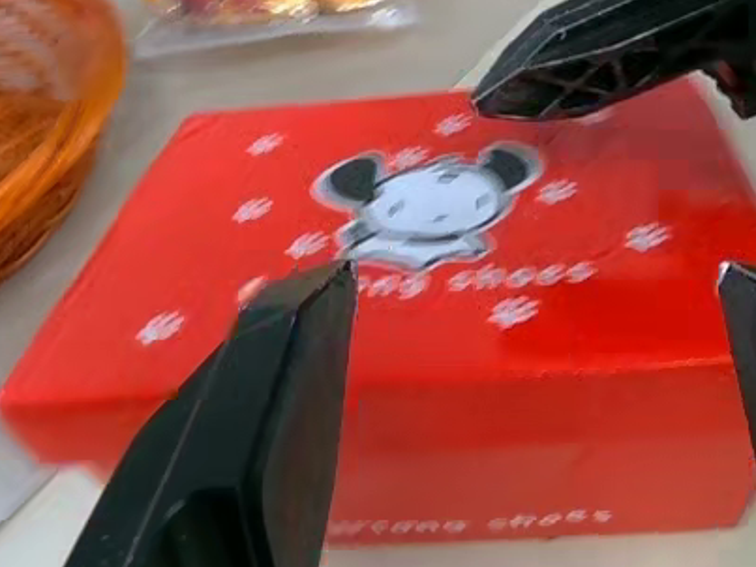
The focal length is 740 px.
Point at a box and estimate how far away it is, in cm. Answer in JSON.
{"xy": [543, 385], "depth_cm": 16.9}
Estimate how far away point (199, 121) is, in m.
0.266
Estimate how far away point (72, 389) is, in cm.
18.2
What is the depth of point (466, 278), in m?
0.190
